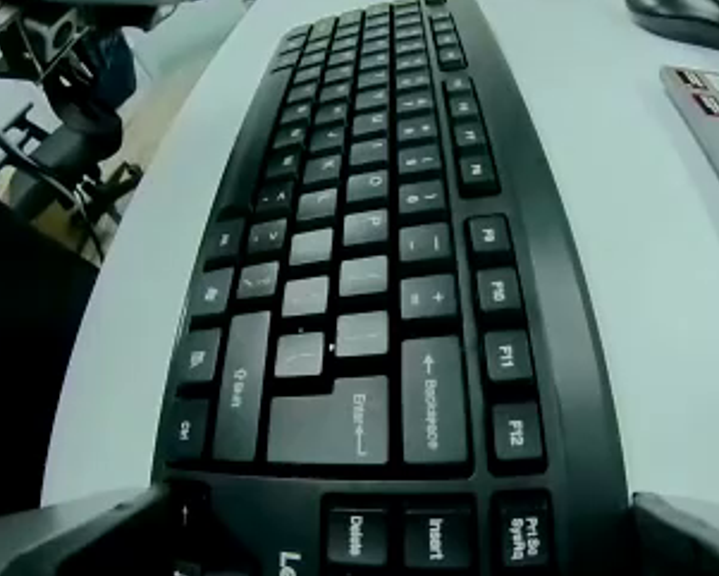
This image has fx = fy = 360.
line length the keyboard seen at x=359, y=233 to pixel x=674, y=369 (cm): 11.4
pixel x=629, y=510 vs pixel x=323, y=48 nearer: pixel x=629, y=510
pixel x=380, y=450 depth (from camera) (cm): 9.2
